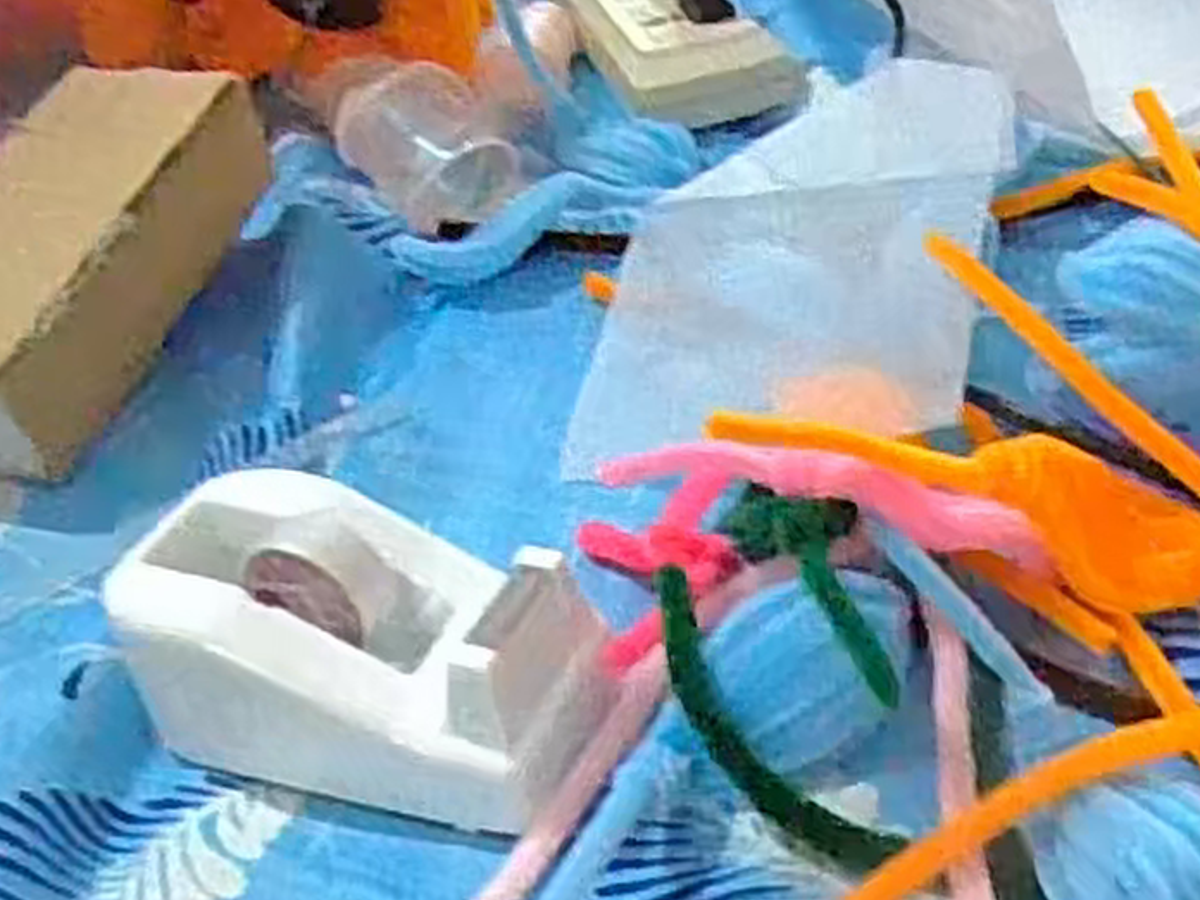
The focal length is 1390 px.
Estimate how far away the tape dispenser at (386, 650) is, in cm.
30.0
